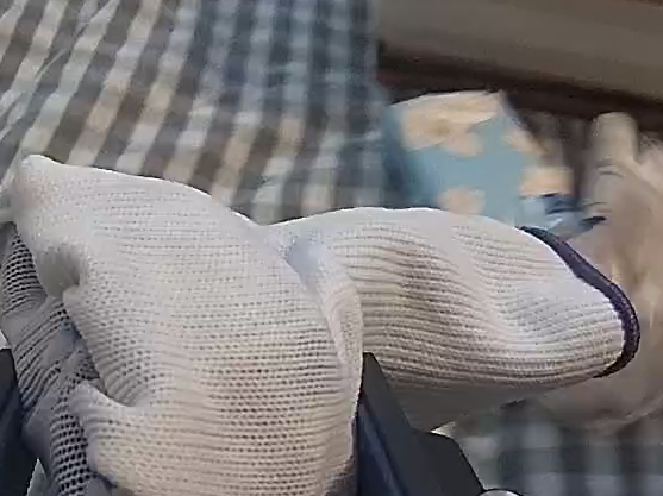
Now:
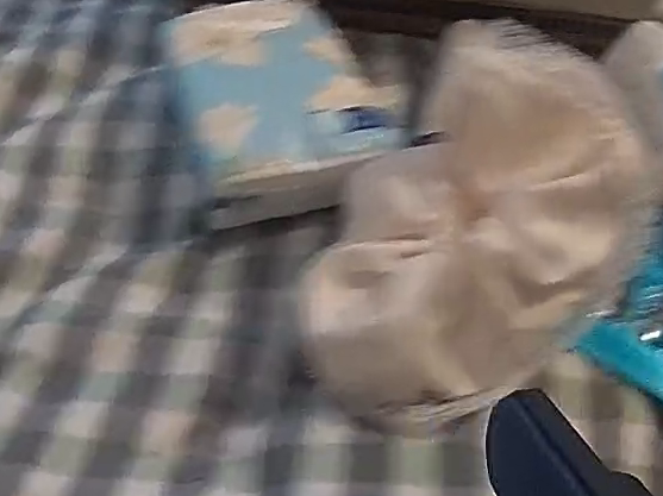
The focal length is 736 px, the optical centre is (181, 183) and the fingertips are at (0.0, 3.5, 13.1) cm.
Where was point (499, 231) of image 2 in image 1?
[650, 294]
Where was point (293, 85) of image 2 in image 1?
[503, 173]
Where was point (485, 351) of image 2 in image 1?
[641, 381]
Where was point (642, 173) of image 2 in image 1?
out of view
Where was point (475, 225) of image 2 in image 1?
[635, 290]
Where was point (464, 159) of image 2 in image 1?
[630, 247]
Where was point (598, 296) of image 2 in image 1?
out of view
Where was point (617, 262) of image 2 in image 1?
out of view
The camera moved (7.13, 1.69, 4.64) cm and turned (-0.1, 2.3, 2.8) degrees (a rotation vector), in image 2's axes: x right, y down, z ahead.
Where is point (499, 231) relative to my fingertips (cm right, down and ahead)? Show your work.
Same point in image 1: (650, 294)
Lens distortion: too large to triangulate
Depth by eye: about 13.9 cm
Right of the camera: about 6.4 cm
Down from the camera: about 1.0 cm
From the fingertips = (right, down, depth) - fingertips = (6.4, 1.0, 13.9) - (0.0, 3.5, 13.1) = (6.4, -2.5, 0.8) cm
Between the fingers? no
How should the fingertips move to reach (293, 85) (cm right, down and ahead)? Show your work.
Same point in image 1: (503, 173)
Lens distortion: too large to triangulate
Depth by eye: about 19.5 cm
Right of the camera = (x - centre x) * depth / focal length = (293 - 181) * 19.5 / 736 = 3.0 cm
Down from the camera = (y - centre y) * depth / focal length = (85 - 183) * 19.5 / 736 = -2.6 cm
From the fingertips = (right, down, depth) - fingertips = (3.0, -2.6, 19.5) - (0.0, 3.5, 13.1) = (3.0, -6.1, 6.4) cm
Between the fingers? no
